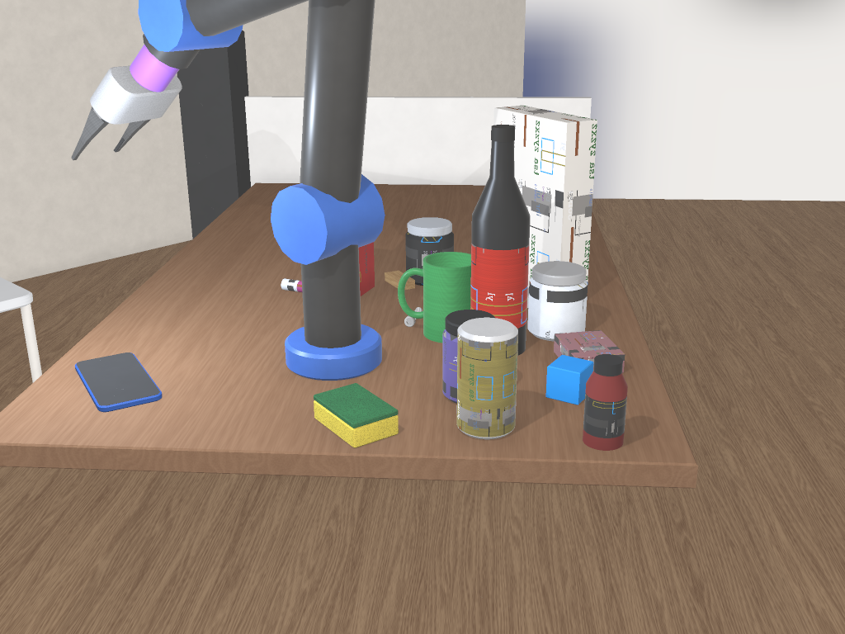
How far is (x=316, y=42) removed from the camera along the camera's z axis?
1.042m

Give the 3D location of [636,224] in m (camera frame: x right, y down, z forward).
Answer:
(1.164, -0.505, 5.039)

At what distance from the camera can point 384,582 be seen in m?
2.098

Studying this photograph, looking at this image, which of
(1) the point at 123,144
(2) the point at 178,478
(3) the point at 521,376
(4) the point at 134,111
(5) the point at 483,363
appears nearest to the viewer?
(5) the point at 483,363

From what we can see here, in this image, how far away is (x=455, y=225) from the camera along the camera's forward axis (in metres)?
1.882

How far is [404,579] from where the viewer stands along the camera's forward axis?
210.7cm

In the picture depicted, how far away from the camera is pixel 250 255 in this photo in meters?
1.693

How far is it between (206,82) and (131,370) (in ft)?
4.543

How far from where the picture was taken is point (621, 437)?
1002mm

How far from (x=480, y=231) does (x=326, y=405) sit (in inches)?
12.41

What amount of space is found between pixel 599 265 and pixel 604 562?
863 mm

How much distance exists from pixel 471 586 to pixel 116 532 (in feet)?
2.937

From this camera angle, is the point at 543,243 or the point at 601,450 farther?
the point at 543,243

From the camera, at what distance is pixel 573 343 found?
1.215 m

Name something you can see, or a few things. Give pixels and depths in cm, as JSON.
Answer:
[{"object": "bottle", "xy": [605, 404], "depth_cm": 98.0}, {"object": "phone", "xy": [117, 382], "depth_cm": 115.1}]

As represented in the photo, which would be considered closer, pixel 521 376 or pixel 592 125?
pixel 521 376

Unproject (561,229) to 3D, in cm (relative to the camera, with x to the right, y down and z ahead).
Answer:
(20.7, -13.1, 138.1)

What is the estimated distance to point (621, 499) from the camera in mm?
2423
